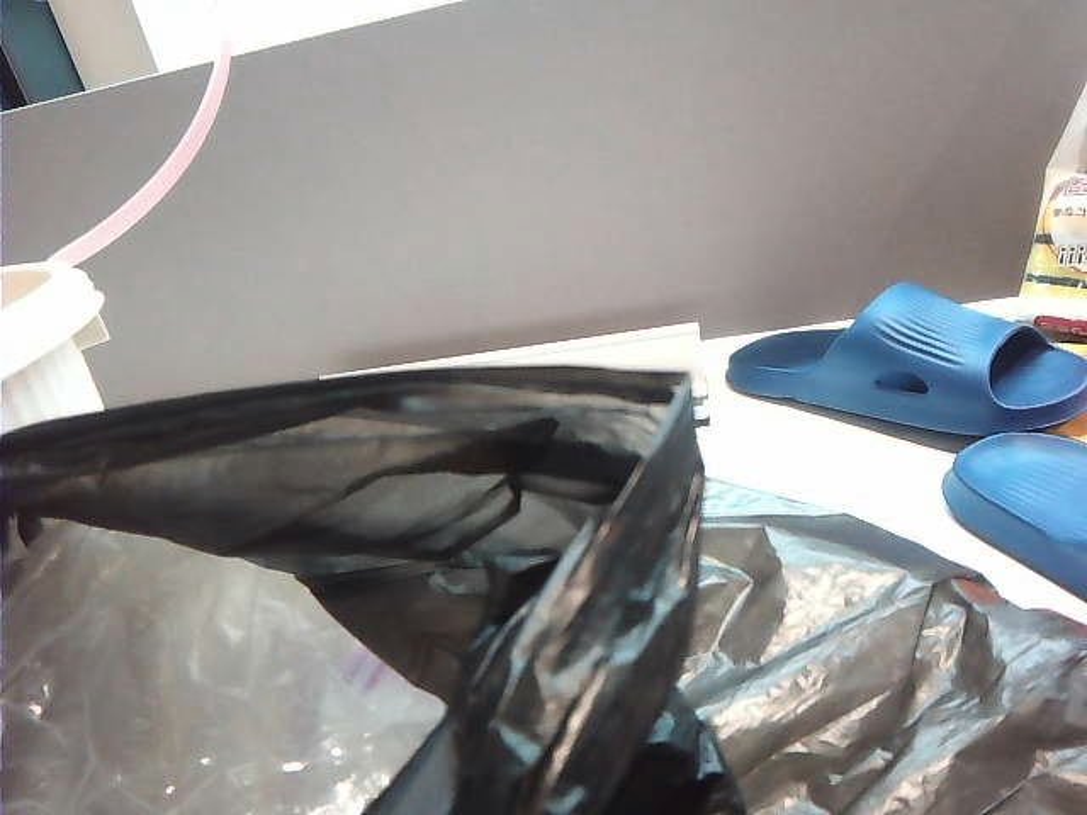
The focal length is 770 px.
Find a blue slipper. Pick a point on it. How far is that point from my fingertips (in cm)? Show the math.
Where the fingertips would meet: pixel (481, 705), depth ≈ 9.6 cm
Blue slipper: pixel (919, 360), depth ≈ 51.7 cm
Ahead = object depth − fingertip depth = 51.7 − 9.6 = 42.1 cm
Right of the fingertips ≈ 25.3 cm
Down from the fingertips ≈ -6.7 cm
Straight-line distance = √(ahead² + right² + down²) = √(42.1² + 25.3² + (-6.7)²) = 49.6 cm
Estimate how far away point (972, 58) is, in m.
0.59
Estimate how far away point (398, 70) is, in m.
0.65
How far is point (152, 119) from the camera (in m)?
0.70
